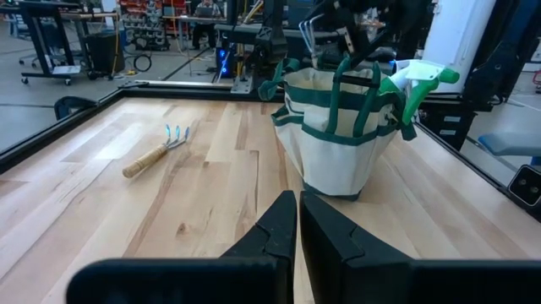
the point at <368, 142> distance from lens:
32 centimeters
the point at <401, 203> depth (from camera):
39 centimeters
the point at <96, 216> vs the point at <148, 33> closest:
the point at <96, 216>
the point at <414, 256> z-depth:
31 centimeters
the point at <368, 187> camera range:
42 centimeters
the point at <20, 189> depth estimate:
36 centimeters
